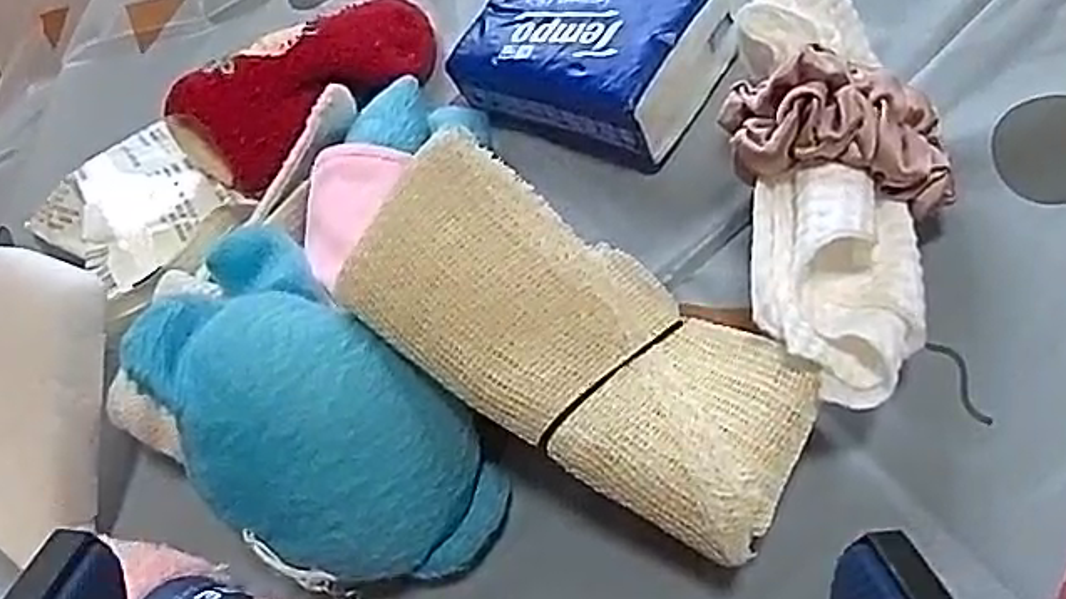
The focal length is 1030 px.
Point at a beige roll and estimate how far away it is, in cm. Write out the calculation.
Pixel: (559, 340)
Edges: (380, 212), (784, 484)
Size in the image = sqrt((784 - 380)^2 + (484 - 212)^2) = 487 px
Actual size ≈ 10.3 cm
Depth = focal length * actual size / size in the image = 1030 * 10.3 / 487 = 21.8 cm
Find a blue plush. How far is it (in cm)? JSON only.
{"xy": [317, 445], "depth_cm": 21.5}
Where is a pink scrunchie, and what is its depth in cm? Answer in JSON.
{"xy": [837, 114], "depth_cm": 21.4}
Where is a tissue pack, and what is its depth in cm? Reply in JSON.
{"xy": [596, 54], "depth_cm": 28.1}
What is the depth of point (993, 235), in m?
0.225
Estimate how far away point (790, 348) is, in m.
0.193
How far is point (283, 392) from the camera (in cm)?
21.6
